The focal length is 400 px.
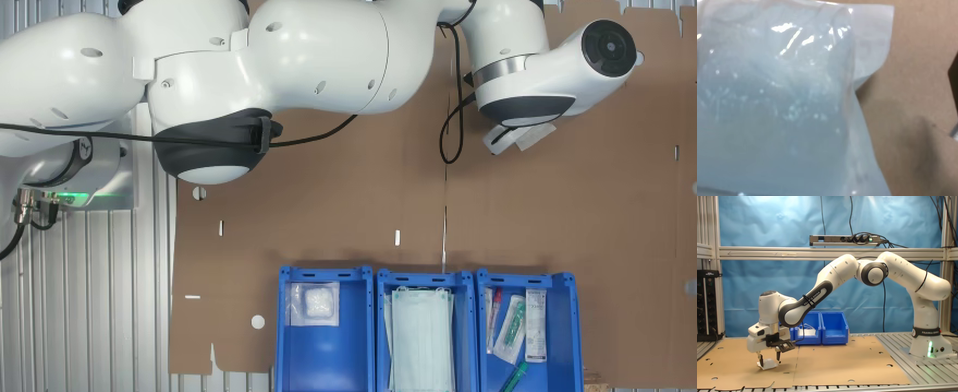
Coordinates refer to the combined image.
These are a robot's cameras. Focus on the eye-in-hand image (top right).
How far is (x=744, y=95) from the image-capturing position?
0.087 metres

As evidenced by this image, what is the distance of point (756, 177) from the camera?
0.313ft

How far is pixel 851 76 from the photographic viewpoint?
111mm

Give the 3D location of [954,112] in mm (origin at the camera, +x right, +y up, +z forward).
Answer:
(42, -5, 135)

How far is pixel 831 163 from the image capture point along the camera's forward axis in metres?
0.094

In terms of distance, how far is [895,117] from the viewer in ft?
0.428

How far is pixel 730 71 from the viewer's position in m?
0.089

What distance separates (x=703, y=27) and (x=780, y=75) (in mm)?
27

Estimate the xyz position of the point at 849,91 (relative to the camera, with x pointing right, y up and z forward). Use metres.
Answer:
(0.006, 0.002, 0.105)

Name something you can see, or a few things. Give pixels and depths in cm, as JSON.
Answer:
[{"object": "cotton packet", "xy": [772, 123], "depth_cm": 8.8}]

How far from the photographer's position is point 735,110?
0.087 meters

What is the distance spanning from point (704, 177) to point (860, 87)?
2.44 inches

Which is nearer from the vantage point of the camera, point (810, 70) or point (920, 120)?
point (810, 70)

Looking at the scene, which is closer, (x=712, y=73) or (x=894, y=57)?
(x=712, y=73)

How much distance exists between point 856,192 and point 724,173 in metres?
0.033

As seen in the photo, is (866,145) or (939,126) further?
(939,126)

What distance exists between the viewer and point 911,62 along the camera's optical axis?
0.149 meters

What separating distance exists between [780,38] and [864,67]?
1.48 inches
